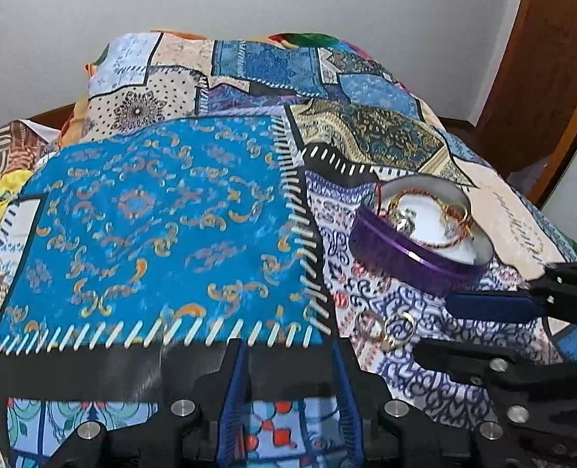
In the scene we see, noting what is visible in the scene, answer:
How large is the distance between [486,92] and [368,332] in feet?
7.719

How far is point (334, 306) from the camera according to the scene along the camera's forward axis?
0.188 m

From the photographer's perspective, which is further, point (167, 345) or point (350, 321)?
point (350, 321)

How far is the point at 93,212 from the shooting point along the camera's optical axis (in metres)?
0.207

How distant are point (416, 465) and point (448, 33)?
2115mm

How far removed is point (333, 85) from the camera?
2.287 feet

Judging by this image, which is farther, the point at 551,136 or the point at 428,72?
the point at 428,72

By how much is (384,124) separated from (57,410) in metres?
0.402

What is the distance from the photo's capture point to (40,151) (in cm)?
64.2

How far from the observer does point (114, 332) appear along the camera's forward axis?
13.3cm

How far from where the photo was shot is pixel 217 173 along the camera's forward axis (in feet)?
0.853

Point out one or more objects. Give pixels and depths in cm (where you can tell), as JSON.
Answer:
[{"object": "wooden door", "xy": [560, 53]}, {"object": "box", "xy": [415, 257], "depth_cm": 18.8}]

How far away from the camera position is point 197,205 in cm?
22.3

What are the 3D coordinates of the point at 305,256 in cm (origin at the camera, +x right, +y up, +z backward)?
(1.1, -1.4, -20.1)

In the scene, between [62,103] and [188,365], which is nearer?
[188,365]

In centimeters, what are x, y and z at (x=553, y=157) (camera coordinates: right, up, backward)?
(106.0, 34.7, -93.2)

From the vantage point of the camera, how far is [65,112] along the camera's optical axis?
26.34 inches

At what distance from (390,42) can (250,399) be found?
6.019ft
